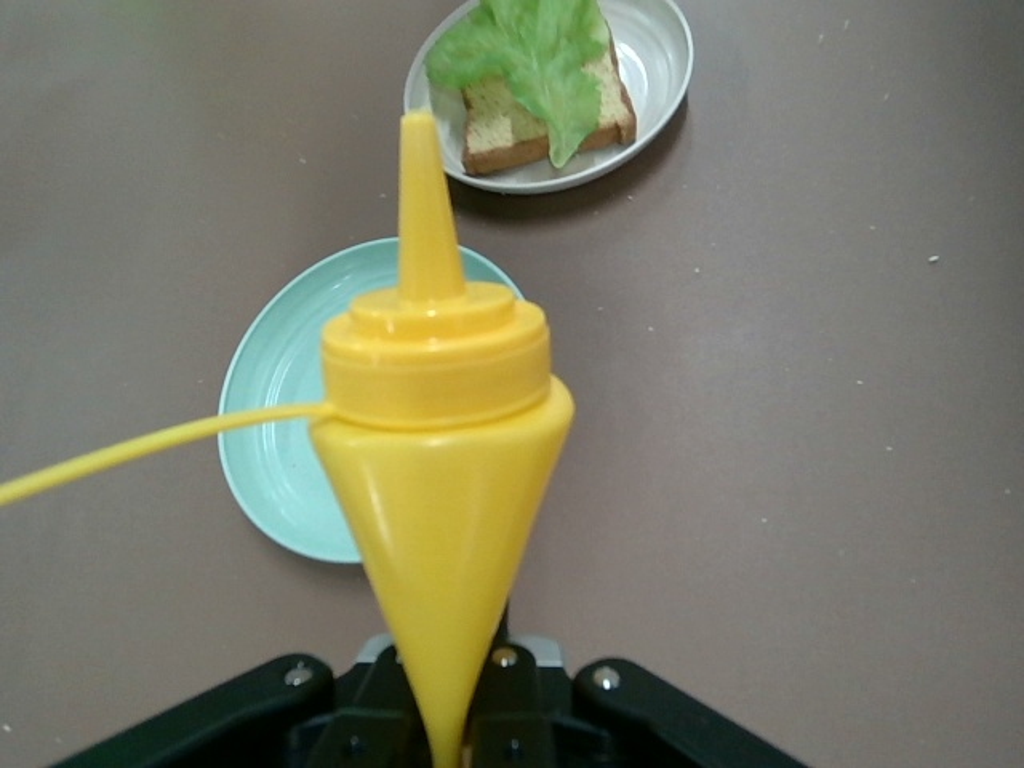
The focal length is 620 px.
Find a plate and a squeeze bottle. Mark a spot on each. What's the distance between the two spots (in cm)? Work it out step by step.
Plate: pixel (652, 36), depth: about 42.8 cm
Squeeze bottle: pixel (439, 440), depth: about 9.9 cm
Difference across the image: about 27.5 cm
Depth difference = 42.8 - 9.9 = 32.9 cm
Distance = sqrt(difference across the image^2 + depth difference^2) = sqrt(27.5^2 + 32.9^2) = 42.9 cm
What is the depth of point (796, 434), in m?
0.32
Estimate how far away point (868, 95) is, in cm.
39.0
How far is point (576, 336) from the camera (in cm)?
36.7
